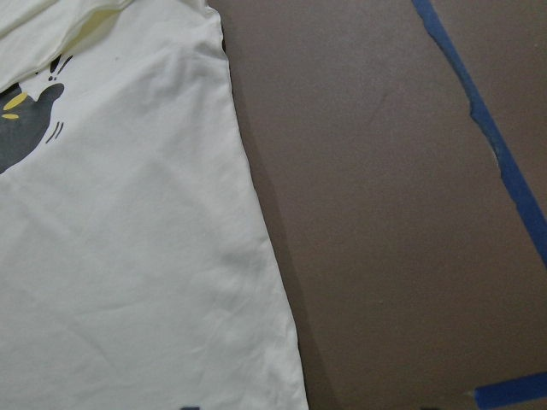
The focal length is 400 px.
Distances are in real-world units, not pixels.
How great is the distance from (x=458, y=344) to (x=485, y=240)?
55mm

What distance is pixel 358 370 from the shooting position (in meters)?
0.21

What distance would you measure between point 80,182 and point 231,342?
0.17m

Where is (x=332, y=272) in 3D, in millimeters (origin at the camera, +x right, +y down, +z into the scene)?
(33, 39, 227)

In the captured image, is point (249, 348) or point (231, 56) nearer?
point (249, 348)

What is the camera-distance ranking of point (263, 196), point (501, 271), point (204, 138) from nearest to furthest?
point (501, 271), point (263, 196), point (204, 138)

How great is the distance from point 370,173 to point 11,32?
38.6 centimetres

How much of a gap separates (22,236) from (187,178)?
14.6cm

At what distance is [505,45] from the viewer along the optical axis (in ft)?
0.76

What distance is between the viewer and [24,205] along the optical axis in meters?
0.32

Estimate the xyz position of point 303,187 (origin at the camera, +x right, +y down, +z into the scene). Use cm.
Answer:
(1.8, -1.0, 24.7)

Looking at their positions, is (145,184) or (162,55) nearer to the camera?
(145,184)

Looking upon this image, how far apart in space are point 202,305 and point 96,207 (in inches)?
4.57

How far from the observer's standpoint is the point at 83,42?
35.1cm

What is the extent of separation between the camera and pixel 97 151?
1.005 ft

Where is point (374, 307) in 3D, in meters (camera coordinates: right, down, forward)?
(0.054, 0.056, 0.214)

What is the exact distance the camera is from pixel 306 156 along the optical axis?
25.3cm

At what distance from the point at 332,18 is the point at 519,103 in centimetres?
13.4

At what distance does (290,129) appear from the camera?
0.26m

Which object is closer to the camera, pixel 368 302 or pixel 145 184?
pixel 368 302

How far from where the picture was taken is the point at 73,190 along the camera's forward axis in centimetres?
30.4

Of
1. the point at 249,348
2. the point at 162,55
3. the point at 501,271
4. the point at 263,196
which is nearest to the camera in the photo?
the point at 501,271

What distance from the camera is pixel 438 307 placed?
0.20 meters
